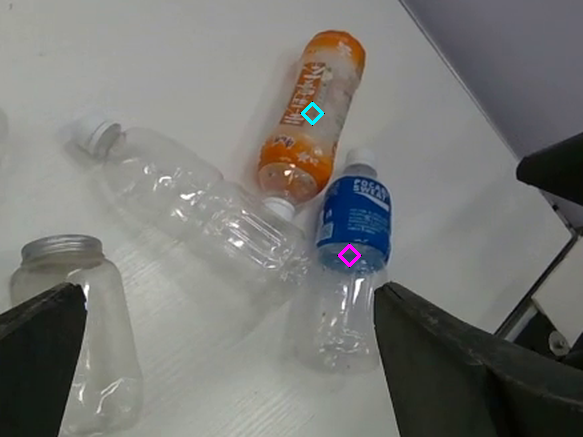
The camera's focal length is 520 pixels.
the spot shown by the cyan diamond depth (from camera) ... 0.460 metres
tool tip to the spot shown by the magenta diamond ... 0.308 metres
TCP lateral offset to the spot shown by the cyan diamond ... 0.062 metres to the right
